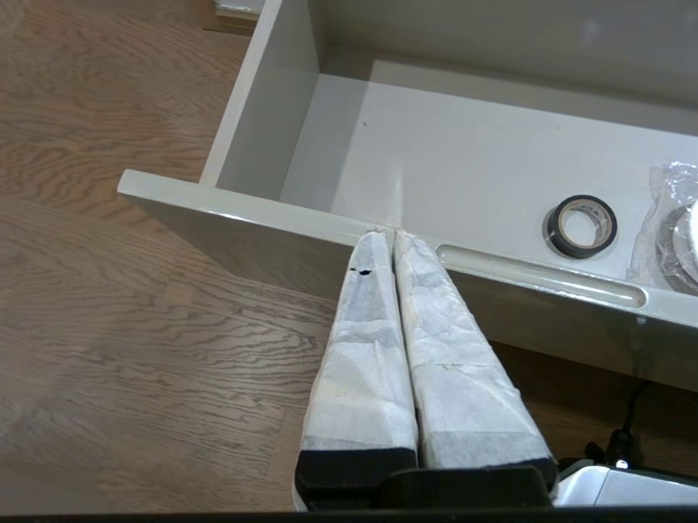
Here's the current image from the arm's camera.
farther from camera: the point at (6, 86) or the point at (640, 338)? the point at (6, 86)
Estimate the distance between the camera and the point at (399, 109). 560 mm
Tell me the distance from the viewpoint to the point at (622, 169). 513 mm
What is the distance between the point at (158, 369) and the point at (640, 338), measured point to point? 824 mm
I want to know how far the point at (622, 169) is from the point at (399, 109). 255 mm
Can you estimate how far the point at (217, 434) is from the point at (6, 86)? 992 mm
